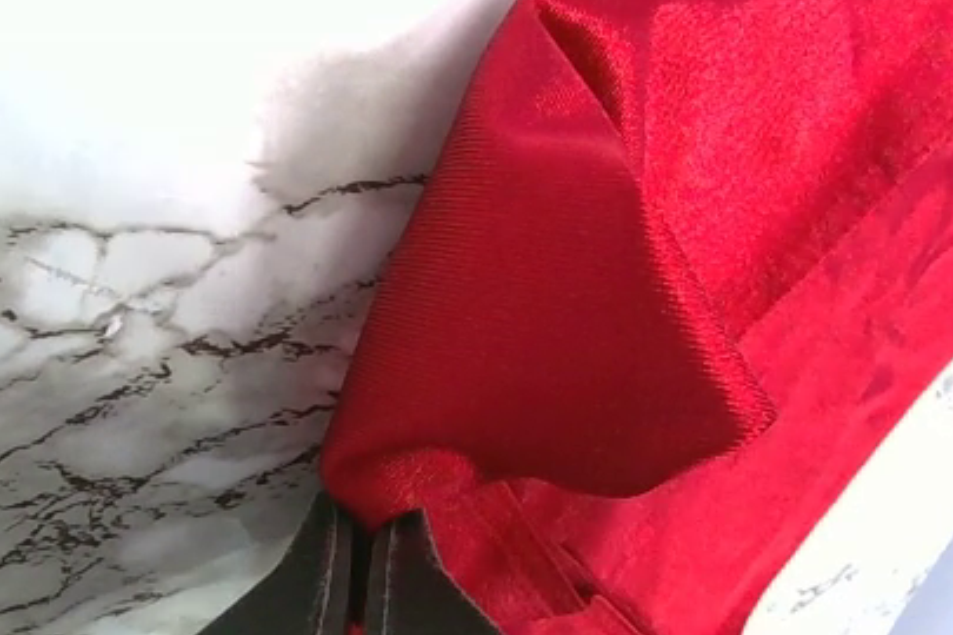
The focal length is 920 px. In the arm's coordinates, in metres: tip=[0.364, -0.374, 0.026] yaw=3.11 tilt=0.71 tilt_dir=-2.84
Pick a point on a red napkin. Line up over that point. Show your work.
Red napkin: pixel (794, 107)
Spot straight below the gripper: (340, 489)
Error right in the image ≈ 0.105 m
Error up in the image ≈ 0.043 m
Image right, in the arm's axes = (cos(yaw), sin(yaw)) = (cos(3.11), sin(3.11)) = (-1.000, 0.032)
Image up, in the arm's axes = (-sin(yaw), cos(yaw)) = (-0.032, -1.000)
Move = error right × image right + error up × image up = 0.105 × (-1.000, 0.032) + 0.043 × (-0.032, -1.000) = (-0.106, -0.040) m
Target = tip + move = (0.364, -0.374) + (-0.106, -0.040) = (0.258, -0.414) m
Distance to move = √((-0.106)² + (-0.040)²) = 0.113 m
Lined up before the move (within 0.02 m)? 0.113 ≥ 0.02, so no
